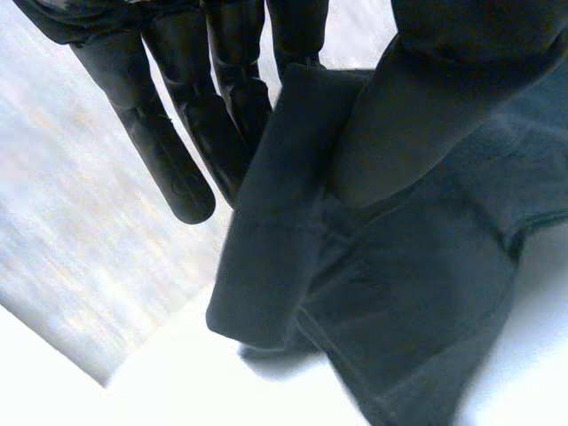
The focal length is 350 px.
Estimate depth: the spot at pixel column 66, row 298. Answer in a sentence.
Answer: I'd estimate 64 cm.
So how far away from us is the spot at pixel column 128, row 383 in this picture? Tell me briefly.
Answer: About 63 cm from the camera.
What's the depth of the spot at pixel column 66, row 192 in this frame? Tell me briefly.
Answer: 62 cm.
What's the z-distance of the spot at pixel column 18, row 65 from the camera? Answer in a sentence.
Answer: The spot at pixel column 18, row 65 sits about 58 cm away.
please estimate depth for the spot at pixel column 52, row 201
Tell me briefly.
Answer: Approximately 62 cm.
